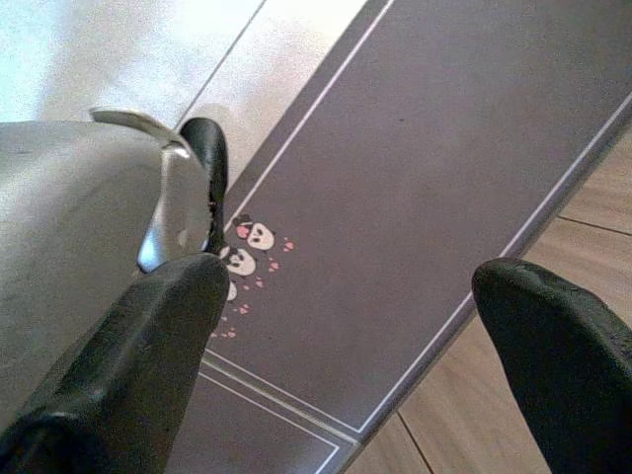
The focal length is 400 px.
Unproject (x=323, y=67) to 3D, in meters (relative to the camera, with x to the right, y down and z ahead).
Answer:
(0.010, -0.227, 0.554)

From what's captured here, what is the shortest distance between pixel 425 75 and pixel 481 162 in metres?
0.157

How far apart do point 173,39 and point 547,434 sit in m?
0.580

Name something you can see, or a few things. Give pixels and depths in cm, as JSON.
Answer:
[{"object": "mat", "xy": [443, 148], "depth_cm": 59.7}]

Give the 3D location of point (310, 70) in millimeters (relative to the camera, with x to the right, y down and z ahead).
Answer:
(-8, -224, 555)

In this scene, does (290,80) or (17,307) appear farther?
(290,80)

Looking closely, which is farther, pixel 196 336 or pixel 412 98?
pixel 412 98

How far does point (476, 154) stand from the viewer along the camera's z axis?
1.980 ft

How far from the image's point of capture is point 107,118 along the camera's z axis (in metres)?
0.225

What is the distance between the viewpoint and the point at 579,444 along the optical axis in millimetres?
67

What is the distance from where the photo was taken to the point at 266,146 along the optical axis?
57.6cm

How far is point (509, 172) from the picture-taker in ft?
2.017

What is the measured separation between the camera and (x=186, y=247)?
0.980 ft

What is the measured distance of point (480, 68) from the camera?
570mm

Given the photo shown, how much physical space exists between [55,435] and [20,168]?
3.66 inches

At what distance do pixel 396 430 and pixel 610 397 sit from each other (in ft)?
2.283

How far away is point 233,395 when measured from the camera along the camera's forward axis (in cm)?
68.1

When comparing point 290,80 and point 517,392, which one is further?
point 290,80
